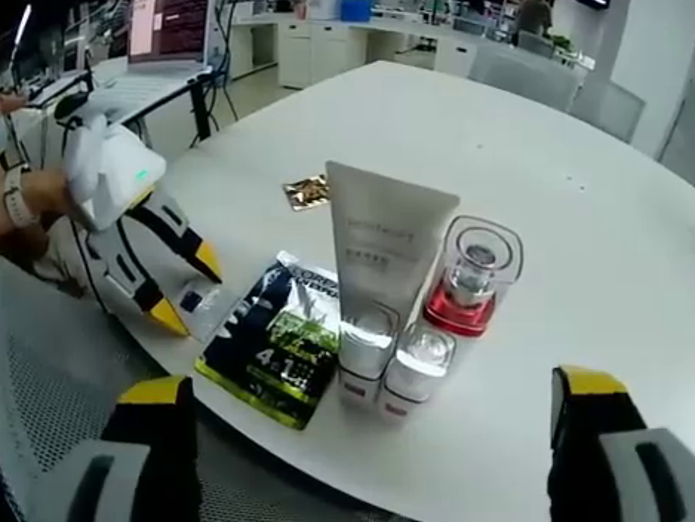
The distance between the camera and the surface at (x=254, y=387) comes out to 0.241 metres.
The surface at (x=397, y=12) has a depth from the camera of 3.420 metres.
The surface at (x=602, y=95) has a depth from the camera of 1.189 metres.
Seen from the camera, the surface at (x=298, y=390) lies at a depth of 0.240 metres.
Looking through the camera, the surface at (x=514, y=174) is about 0.476 metres away.
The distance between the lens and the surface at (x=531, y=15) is 2.316 metres.
